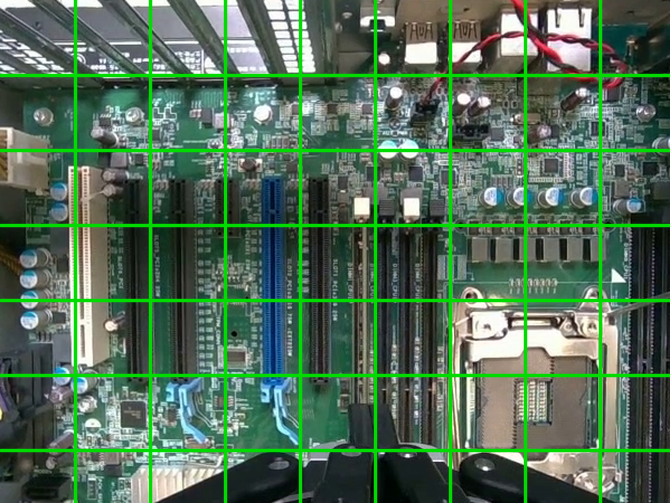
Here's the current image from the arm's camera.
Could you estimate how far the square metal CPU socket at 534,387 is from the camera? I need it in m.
0.20
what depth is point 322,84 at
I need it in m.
0.20
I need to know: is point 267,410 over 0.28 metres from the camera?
no
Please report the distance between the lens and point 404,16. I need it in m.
0.17
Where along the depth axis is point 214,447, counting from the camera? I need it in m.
0.20
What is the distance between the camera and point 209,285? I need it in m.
0.20
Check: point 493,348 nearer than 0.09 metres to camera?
no
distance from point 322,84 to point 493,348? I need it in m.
0.14
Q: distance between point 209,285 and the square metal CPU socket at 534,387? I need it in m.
0.15
